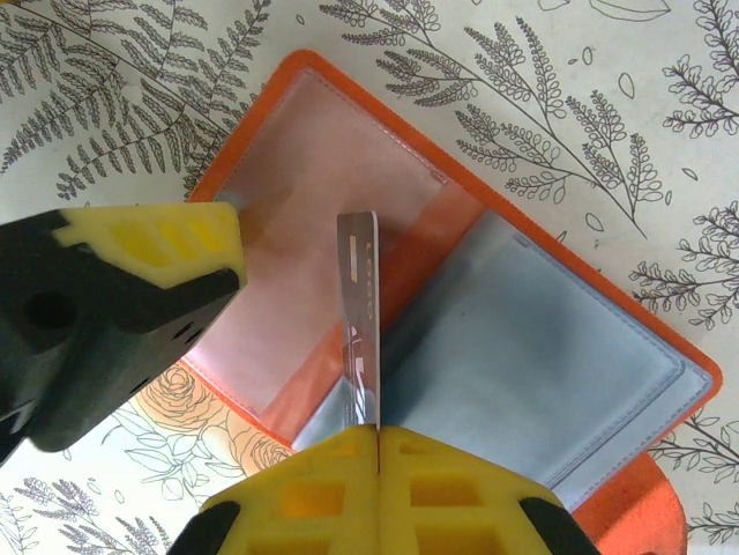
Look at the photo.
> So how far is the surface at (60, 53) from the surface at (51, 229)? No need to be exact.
0.11m.
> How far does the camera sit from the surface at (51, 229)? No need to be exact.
0.07m.
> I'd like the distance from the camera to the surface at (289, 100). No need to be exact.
0.13m.
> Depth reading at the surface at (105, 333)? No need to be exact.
0.07m.
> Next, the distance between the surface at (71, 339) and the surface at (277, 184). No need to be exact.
0.08m.
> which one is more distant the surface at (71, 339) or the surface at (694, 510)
The surface at (694, 510).
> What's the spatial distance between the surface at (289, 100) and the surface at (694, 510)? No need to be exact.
0.17m.
